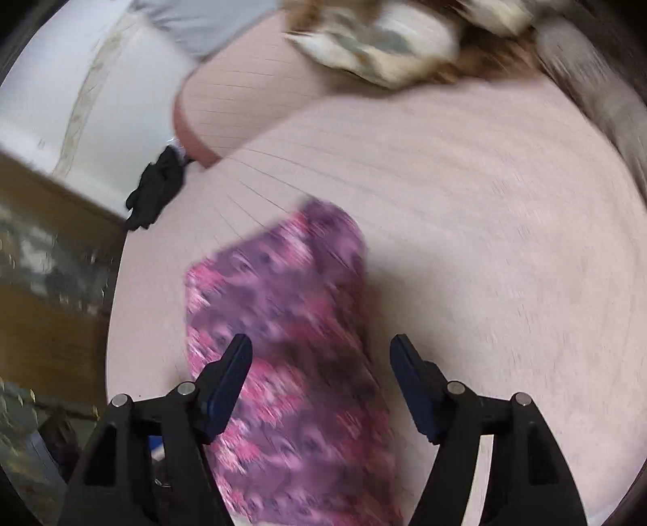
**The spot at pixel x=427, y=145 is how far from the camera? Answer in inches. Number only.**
8.8

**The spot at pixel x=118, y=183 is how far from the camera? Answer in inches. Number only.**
34.4

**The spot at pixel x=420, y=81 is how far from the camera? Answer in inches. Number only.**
10.1

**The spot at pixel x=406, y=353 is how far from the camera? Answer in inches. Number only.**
3.6

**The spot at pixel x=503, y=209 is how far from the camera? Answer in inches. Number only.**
6.4

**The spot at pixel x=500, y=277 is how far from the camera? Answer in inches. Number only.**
5.9

